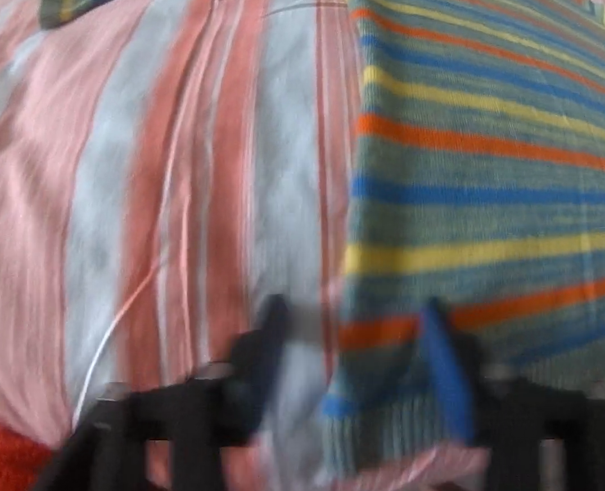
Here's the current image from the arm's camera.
- Do you have the bed in sight?
- yes
- From this vantage point, how far off is the striped knit sweater at (514,158)?
- 142 mm
- Please report the distance between the lens and point (356,359).
- 116 mm
